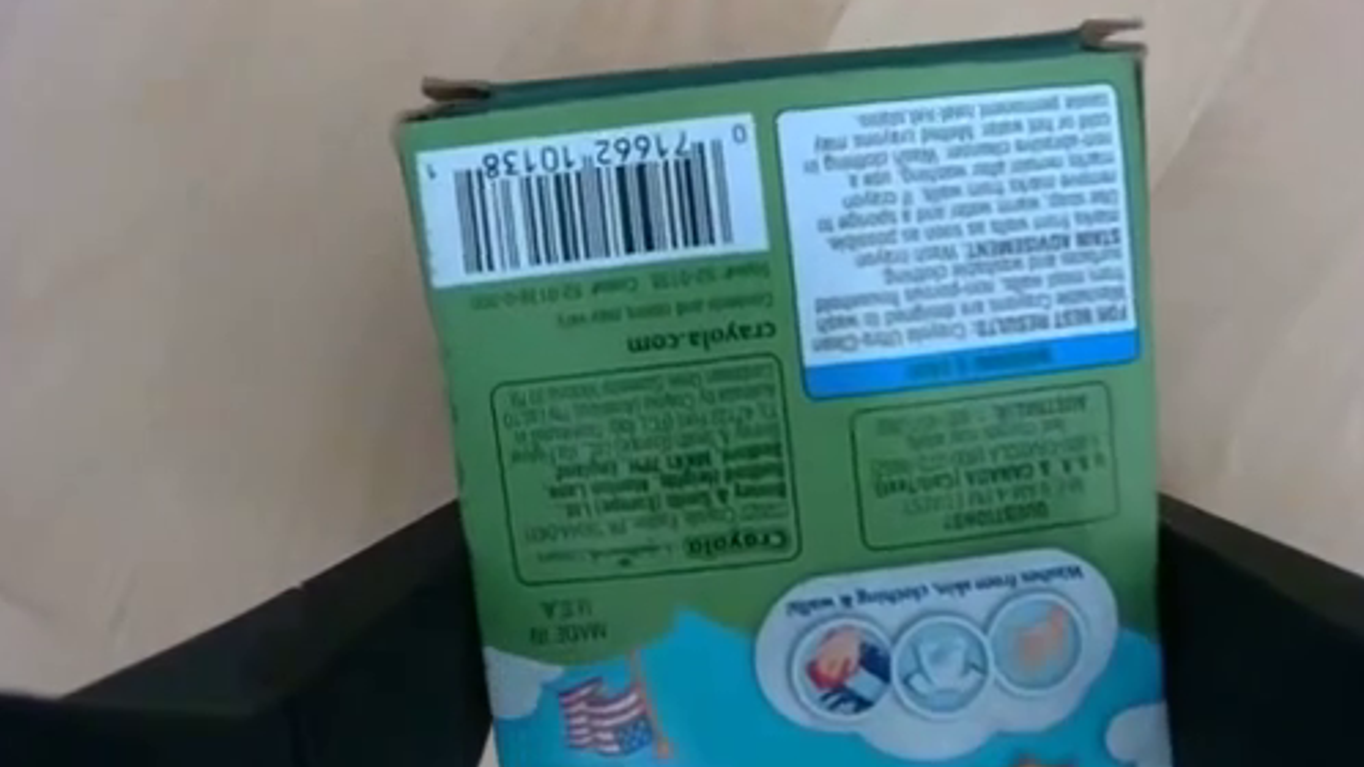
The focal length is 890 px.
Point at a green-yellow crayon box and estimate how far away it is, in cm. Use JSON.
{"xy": [781, 261], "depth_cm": 7.9}
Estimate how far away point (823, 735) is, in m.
0.084
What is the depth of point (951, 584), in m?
0.082
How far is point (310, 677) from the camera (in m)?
0.060
